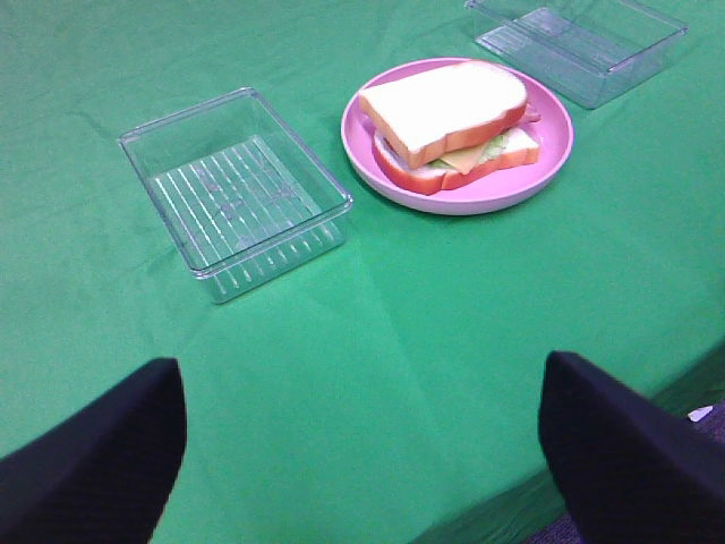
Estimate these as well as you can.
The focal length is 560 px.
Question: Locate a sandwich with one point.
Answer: (452, 126)

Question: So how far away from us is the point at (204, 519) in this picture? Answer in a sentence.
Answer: The photo places the point at (204, 519) at a depth of 0.335 m.

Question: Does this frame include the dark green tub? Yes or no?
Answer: No

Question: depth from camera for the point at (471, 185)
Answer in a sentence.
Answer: Seen from the camera, the point at (471, 185) lies at a depth of 0.502 m.

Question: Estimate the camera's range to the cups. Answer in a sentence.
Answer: I can't find the cups in this picture.

